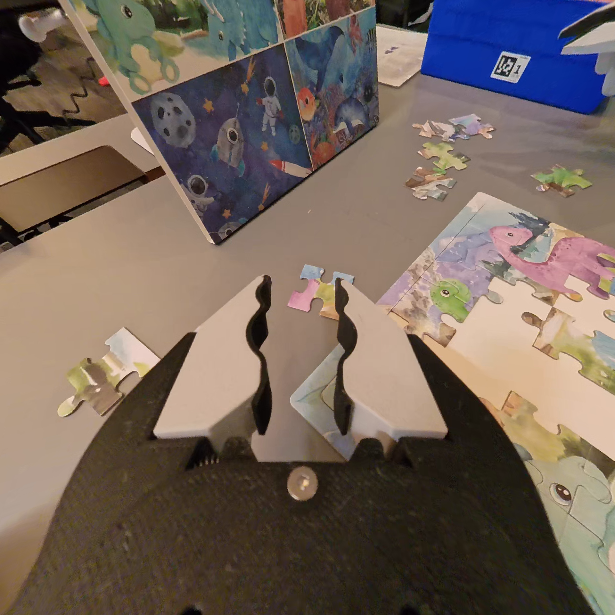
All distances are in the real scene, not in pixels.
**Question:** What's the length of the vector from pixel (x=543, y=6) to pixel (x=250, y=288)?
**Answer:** ~54.1 cm

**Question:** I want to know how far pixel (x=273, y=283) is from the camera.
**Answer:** ~22.3 cm

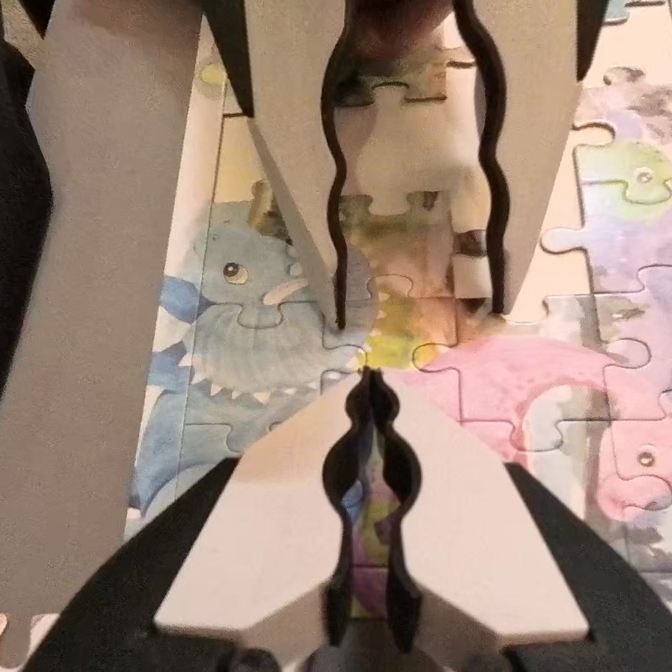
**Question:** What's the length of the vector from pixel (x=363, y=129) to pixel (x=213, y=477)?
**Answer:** ~16.3 cm

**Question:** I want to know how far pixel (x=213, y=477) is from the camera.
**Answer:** ~8.9 cm

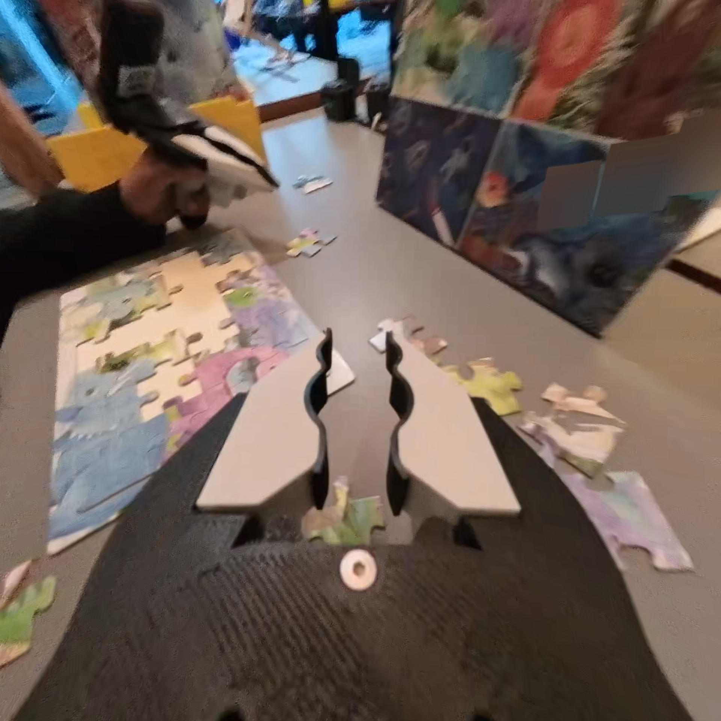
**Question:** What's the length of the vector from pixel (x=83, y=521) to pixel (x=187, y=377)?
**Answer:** ~11.0 cm

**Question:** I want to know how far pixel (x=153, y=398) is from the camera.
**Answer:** ~24.2 cm

